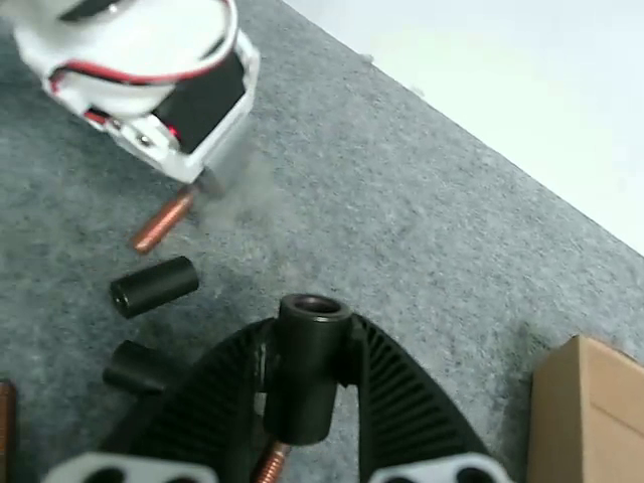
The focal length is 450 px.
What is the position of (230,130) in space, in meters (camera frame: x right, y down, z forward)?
(-0.035, -0.038, 0.154)

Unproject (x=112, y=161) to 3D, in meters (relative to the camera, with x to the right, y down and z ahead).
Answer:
(-0.118, -0.043, 0.244)

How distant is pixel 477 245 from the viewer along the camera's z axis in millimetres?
319

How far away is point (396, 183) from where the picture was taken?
0.331 meters

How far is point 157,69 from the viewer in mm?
119

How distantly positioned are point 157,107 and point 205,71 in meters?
0.017

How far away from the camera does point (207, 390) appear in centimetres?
9.2

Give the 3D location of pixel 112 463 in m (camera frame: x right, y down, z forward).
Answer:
(-0.033, 0.033, 0.067)

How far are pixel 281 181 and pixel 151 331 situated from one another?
0.126 meters

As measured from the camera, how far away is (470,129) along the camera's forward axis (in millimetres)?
433

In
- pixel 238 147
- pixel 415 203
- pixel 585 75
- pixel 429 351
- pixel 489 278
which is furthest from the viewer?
pixel 585 75

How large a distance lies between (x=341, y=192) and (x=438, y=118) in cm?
18.1

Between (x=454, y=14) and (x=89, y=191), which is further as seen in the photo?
(x=454, y=14)

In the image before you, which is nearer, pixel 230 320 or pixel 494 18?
pixel 230 320

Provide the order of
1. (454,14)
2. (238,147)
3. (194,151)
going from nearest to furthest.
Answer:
1. (194,151)
2. (238,147)
3. (454,14)

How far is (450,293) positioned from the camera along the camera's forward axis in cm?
27.5

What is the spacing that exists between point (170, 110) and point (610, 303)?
33.4 centimetres

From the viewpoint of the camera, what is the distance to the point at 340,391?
0.204m

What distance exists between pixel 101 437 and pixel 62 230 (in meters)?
0.096

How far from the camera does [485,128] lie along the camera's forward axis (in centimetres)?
42.5

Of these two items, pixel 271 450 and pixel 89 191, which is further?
pixel 89 191

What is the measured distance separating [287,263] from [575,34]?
29.6cm

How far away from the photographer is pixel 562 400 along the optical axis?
0.213 meters
